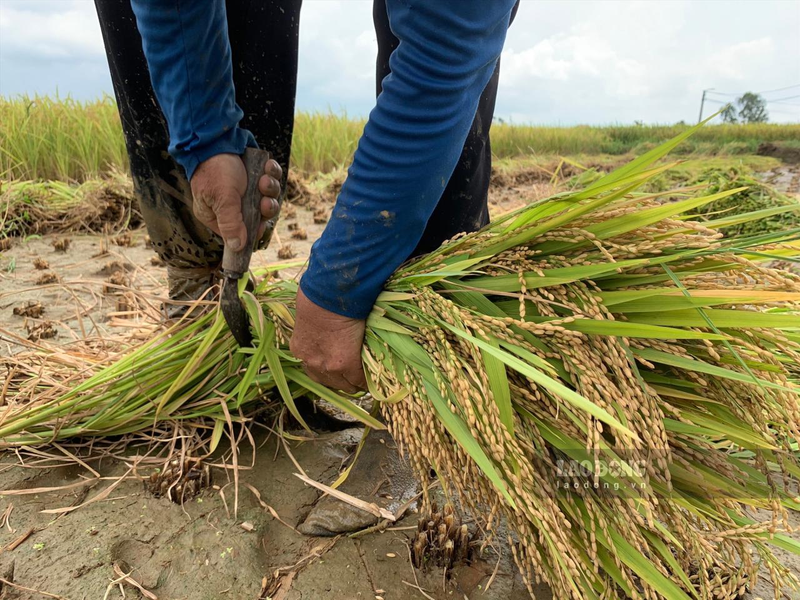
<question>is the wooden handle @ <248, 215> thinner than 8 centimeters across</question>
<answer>Yes.</answer>
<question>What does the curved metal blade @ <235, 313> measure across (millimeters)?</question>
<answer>23 millimeters.</answer>
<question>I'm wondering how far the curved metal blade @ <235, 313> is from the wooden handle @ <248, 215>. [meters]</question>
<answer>0.100 meters.</answer>
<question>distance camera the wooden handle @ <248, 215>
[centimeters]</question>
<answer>66.6 centimeters.</answer>
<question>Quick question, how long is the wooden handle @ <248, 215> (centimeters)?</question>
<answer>13.2 centimeters.</answer>
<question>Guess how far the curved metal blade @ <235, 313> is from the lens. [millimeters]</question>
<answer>672 millimeters.</answer>
